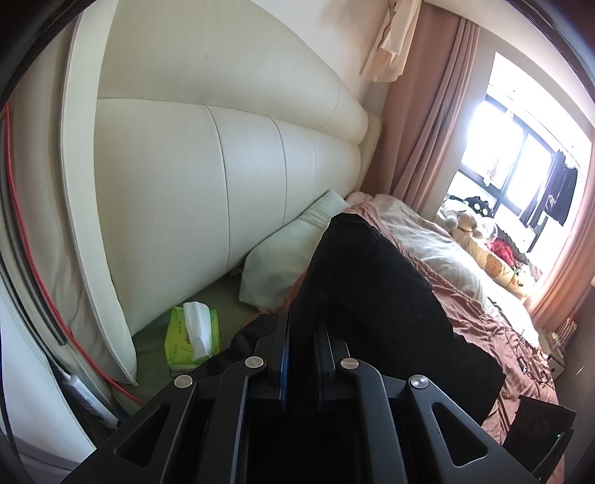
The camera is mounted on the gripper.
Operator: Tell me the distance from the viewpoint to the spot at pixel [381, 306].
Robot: approximately 11.8 cm
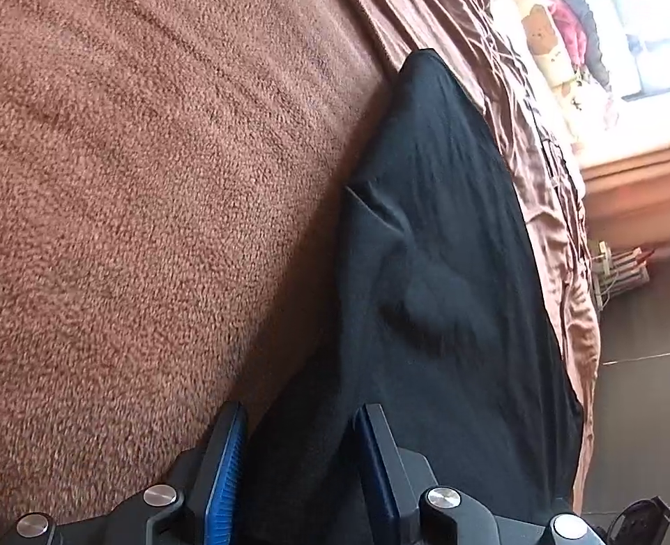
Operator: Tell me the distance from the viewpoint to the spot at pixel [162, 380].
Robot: approximately 9.2 cm
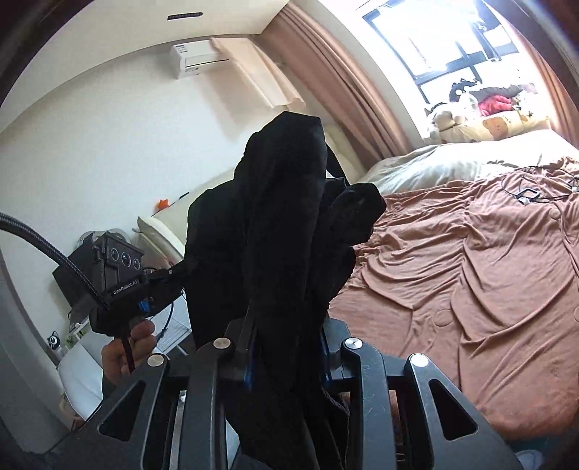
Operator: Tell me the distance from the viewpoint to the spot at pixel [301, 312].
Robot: approximately 8.4 cm
